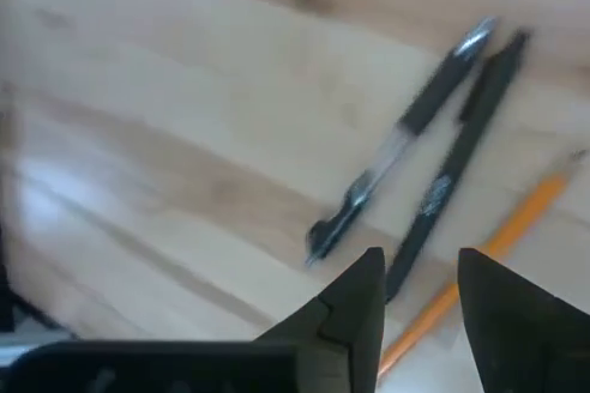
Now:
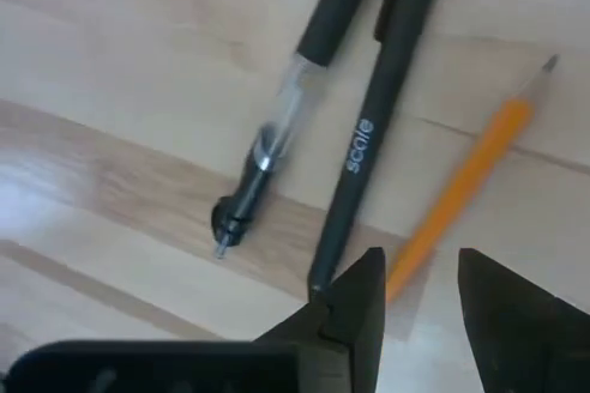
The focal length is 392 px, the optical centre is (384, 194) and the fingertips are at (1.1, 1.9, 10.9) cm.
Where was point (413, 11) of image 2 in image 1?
[488, 107]
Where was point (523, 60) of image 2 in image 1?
[562, 149]
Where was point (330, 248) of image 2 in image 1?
[400, 270]
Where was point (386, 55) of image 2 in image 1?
[465, 133]
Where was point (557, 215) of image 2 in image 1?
[578, 263]
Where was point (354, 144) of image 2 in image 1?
[432, 193]
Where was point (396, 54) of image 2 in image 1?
[471, 133]
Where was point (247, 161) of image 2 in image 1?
[346, 196]
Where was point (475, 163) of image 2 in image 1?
[521, 218]
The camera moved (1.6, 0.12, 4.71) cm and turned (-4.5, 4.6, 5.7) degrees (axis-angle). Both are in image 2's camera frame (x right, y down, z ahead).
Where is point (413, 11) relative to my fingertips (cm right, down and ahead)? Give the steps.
Same point in image 1: (488, 107)
Lens distortion: small
Corrected for the turn = (488, 107) rotated by (4.5, -4.6, -5.7) degrees = (446, 67)
Parallax in y = 67 - 11 = 56 px
Pixels from centre = 67 - 194 = -127 px
Depth = (focal length * move down - pixels from centre * move ahead) / parallax = (392 * 0.12 - (-127) * 4.71) / 56 = (47.04 - (-598.17)) / 56 = 645.21 / 56 = 11.5 cm
Right of the camera = (x - centre x) * depth / focal length = (413 - 384) * 11.5 / 392 = 0.9 cm
Down from the camera = (y - centre y) * depth / focal length = (11 - 194) * 11.5 / 392 = -5.4 cm
Offset = (right, down, depth) - fingertips = (0.9, -5.4, 11.5) - (1.1, 1.9, 10.9) = (-0.2, -7.3, 0.6) cm
Would the fingertips close on that exact spot? no
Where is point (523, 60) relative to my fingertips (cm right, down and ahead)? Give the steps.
Same point in image 1: (562, 149)
Lens distortion: small
Corrected for the turn = (562, 149) rotated by (4.5, -4.6, -5.7) degrees = (521, 104)
Parallax in y = 104 - 60 = 44 px
Pixels from centre = 104 - 194 = -90 px
Depth = (focal length * move down - pixels from centre * move ahead) / parallax = (392 * 0.12 - (-90) * 4.71) / 44 = (47.04 - (-423.9)) / 44 = 470.94 / 44 = 10.7 cm
Right of the camera = (x - centre x) * depth / focal length = (523 - 384) * 10.7 / 392 = 3.8 cm
Down from the camera = (y - centre y) * depth / focal length = (60 - 194) * 10.7 / 392 = -3.7 cm
Offset = (right, down, depth) - fingertips = (3.8, -3.7, 10.7) - (1.1, 1.9, 10.9) = (2.7, -5.6, -0.2) cm
Would the fingertips close on that exact spot? no
